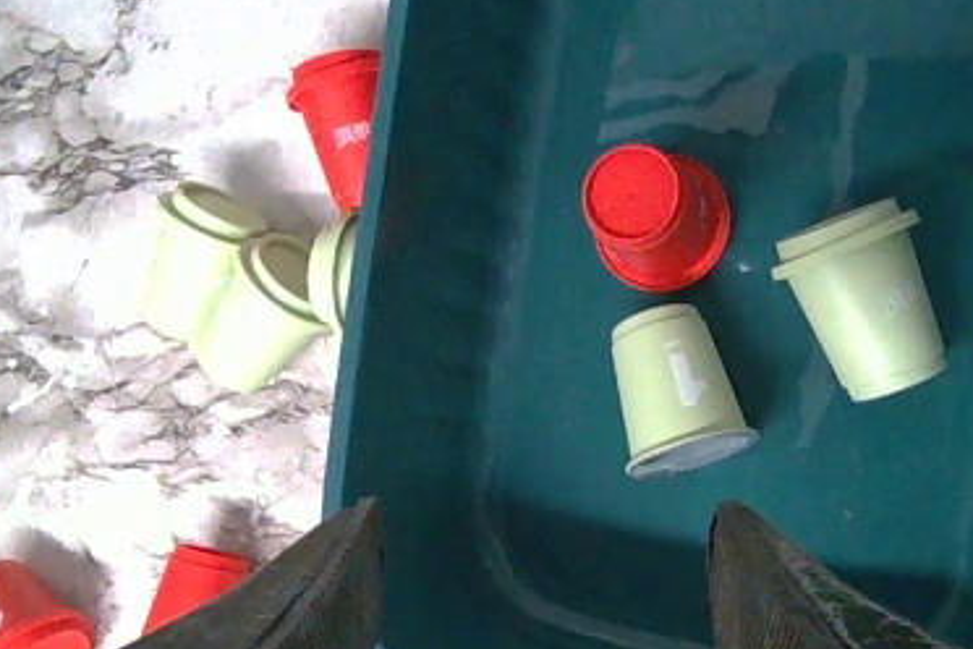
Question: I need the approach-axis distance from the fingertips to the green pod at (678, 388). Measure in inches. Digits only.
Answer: 3.3

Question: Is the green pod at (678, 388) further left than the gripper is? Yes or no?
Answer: No

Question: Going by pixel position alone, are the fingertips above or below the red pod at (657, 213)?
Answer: Below

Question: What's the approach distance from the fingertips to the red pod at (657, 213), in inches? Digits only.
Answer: 4.3

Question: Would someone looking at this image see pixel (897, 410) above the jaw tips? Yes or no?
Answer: Yes

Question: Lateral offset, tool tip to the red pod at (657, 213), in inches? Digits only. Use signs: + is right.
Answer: +1.1

